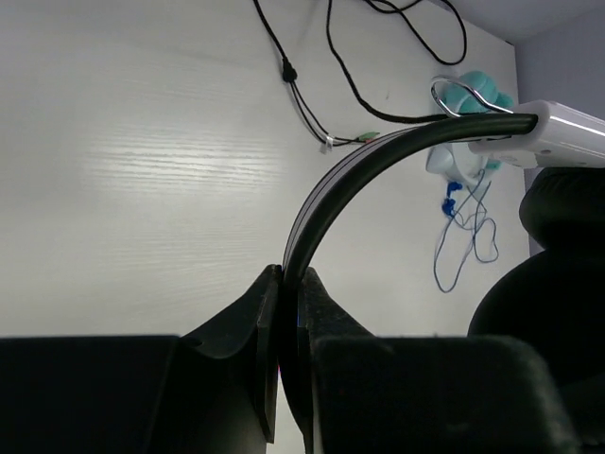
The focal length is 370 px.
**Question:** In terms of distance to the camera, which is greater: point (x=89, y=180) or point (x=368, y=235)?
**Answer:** Point (x=368, y=235)

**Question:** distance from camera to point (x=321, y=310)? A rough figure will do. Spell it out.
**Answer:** Ten centimetres

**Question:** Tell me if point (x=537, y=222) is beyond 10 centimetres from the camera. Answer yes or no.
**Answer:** Yes

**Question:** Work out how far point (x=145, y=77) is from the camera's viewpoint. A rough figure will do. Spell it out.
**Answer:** Thirty-five centimetres

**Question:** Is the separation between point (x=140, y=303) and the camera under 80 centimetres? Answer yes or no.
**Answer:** Yes

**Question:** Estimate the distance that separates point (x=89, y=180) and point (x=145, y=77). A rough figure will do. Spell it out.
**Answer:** Eleven centimetres

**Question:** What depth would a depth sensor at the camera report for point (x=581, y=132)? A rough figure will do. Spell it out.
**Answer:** Thirteen centimetres

